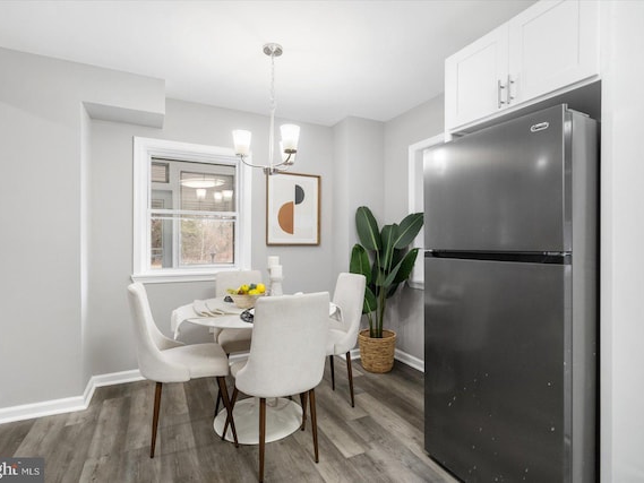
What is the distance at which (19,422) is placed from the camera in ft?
8.15

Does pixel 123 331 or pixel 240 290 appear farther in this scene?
pixel 123 331

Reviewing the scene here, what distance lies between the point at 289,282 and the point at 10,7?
9.41 feet

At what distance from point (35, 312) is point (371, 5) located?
3014mm

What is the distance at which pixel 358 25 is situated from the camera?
219 centimetres

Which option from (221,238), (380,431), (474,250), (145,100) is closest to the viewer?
(474,250)

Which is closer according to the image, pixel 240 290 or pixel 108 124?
pixel 240 290

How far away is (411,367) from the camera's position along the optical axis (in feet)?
11.5

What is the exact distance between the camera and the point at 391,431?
232 centimetres

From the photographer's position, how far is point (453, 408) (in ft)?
6.03

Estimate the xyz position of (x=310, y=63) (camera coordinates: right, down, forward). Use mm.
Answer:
(-83, -1322, 2664)

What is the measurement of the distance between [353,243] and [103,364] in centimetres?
254

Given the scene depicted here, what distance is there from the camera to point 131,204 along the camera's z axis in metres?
3.21

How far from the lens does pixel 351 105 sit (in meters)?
3.46

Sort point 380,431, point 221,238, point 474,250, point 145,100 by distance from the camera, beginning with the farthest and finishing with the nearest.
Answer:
1. point 221,238
2. point 145,100
3. point 380,431
4. point 474,250

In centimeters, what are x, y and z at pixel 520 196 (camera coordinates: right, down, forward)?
(84, -19, 151)

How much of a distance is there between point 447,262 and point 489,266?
256mm

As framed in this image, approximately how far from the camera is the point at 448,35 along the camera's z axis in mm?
2285

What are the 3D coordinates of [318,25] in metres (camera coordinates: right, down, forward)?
(-0.02, -1.33, 2.19)

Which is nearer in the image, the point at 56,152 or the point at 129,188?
the point at 56,152

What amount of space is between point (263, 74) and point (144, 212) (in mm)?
1622

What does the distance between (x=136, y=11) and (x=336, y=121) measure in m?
2.21

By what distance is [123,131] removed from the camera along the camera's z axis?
316 centimetres
